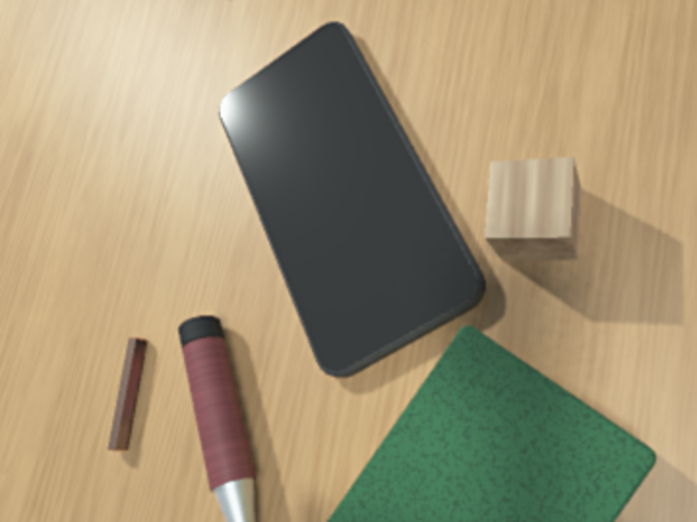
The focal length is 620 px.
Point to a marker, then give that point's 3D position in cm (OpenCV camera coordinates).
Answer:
[221, 432], at (-4.9, 6.6, 24.0)

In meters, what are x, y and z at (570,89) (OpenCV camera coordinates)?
(0.084, -0.065, 0.235)

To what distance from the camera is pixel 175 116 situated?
1.054 feet

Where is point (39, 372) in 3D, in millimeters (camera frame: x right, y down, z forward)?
(-153, 55, 314)

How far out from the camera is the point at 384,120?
0.257 m

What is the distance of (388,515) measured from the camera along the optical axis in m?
0.181

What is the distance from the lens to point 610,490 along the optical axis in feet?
0.519

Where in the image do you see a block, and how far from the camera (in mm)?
(535, 209), 200 mm

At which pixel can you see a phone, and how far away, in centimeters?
(347, 205), 25.3 centimeters

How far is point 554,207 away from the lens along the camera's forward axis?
0.647 ft

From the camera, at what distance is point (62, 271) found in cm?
32.6

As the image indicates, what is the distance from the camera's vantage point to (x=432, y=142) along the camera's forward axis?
25.4 cm

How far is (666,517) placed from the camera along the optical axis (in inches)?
7.23
